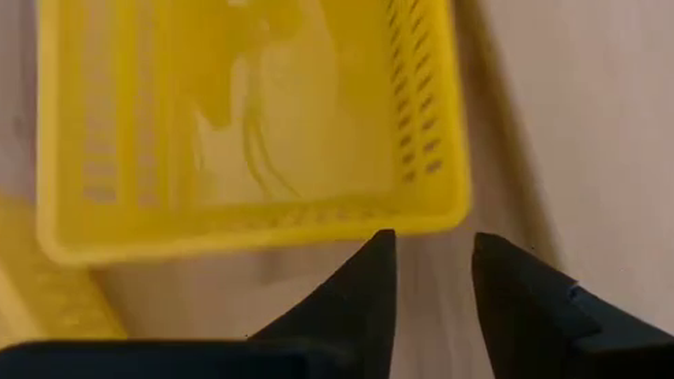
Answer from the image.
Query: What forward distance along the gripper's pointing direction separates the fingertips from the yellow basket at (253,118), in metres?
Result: 0.079
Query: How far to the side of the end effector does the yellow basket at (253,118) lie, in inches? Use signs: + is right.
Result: -2.7
